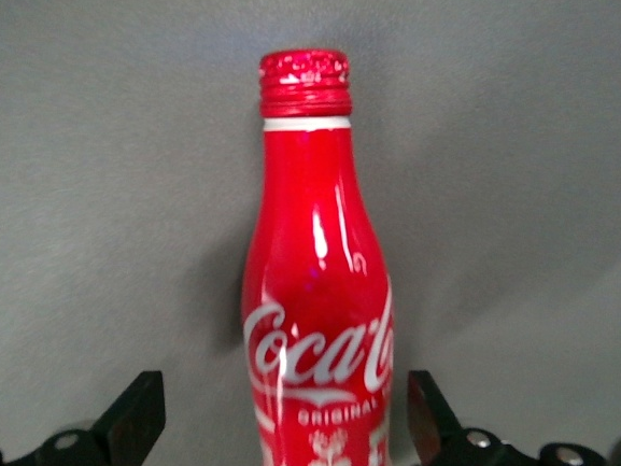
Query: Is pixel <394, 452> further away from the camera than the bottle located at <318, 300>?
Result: yes
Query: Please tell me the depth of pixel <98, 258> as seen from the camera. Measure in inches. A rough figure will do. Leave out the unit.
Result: 6
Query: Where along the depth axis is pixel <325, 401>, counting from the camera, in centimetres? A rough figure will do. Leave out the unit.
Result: 13
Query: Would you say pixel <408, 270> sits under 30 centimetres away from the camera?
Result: yes
